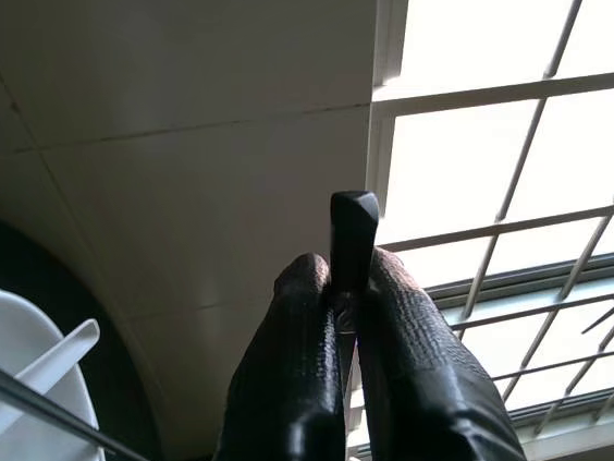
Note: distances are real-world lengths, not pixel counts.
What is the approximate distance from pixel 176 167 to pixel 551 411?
115.3 cm

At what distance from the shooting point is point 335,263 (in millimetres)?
80

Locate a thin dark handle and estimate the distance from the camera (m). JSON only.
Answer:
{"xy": [353, 237], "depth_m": 0.076}

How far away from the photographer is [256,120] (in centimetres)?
32.8

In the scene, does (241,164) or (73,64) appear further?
(241,164)

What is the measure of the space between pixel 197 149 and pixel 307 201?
0.344ft

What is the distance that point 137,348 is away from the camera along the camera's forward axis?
484 mm

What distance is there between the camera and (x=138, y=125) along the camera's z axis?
1.032 ft

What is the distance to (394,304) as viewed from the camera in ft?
0.235

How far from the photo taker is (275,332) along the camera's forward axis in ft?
0.220

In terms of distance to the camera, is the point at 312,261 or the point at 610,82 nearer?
the point at 312,261

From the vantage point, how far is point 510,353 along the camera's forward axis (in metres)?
0.891

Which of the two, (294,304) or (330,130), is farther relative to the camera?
(330,130)

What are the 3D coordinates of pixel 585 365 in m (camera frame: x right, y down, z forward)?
(0.615, 0.299, 0.977)

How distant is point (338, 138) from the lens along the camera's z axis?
1.157 feet

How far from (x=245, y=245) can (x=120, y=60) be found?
189mm

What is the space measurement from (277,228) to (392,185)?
18.7 centimetres

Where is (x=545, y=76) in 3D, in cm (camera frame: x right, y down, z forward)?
(23.1, -14.8, 43.1)
